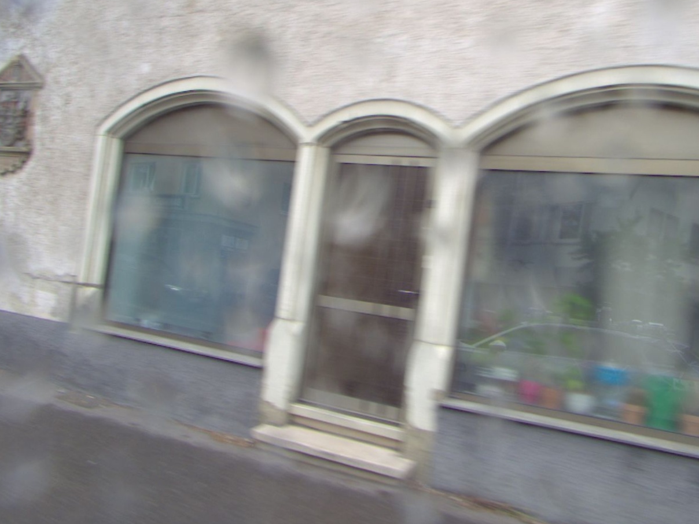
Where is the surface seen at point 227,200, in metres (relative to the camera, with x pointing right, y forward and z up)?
(-1.18, 5.74, 0.57)

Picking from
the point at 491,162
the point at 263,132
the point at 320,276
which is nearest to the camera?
the point at 491,162

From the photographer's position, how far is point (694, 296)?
12.1 feet

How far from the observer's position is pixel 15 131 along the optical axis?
629 cm

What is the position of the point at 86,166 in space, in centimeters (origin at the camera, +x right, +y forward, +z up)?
(-255, 584, 89)

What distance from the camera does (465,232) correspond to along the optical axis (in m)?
4.12

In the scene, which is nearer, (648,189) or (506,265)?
(648,189)

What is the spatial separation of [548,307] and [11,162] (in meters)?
5.59

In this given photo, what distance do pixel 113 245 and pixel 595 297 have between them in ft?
14.8

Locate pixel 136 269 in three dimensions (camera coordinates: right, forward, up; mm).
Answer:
(-2202, 6168, -79)

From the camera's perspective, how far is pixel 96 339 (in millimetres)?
5549

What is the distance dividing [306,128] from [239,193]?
4.38 ft

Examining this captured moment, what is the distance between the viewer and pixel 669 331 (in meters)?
3.83

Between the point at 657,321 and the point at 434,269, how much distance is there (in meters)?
1.62

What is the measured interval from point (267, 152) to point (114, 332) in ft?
7.24

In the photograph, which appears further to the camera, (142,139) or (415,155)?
(142,139)

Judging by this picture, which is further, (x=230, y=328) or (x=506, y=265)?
(x=230, y=328)

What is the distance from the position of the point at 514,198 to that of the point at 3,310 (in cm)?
524

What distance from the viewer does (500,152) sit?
13.5 ft

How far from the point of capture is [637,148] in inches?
147

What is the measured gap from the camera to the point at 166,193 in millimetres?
6176

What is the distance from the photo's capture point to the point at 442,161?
4.27 meters

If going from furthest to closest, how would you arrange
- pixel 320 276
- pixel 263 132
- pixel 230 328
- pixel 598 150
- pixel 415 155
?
pixel 230 328
pixel 263 132
pixel 320 276
pixel 415 155
pixel 598 150
